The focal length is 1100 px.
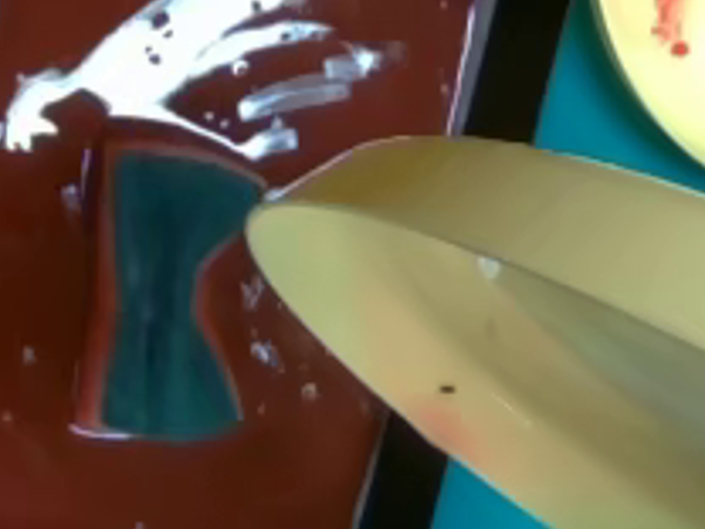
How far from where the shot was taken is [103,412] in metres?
0.35

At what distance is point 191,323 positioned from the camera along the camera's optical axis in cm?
35.0

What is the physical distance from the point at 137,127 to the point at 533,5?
0.14 meters

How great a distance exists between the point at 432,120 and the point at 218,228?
0.294 ft

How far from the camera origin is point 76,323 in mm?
357

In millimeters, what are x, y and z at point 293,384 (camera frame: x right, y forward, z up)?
(-21, 385, -41)

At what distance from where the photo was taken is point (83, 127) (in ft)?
1.14

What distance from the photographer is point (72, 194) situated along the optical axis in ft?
1.15

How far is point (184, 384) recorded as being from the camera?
0.35m

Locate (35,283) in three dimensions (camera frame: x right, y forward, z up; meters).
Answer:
(-0.103, 0.350, -0.006)

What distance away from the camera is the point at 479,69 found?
0.39m

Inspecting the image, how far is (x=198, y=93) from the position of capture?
358 mm

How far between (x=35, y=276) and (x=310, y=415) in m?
0.11

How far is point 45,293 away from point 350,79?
0.409 feet

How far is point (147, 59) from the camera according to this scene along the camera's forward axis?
35.0cm

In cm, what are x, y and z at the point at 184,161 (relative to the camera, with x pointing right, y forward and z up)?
(-5.3, 33.9, 3.2)
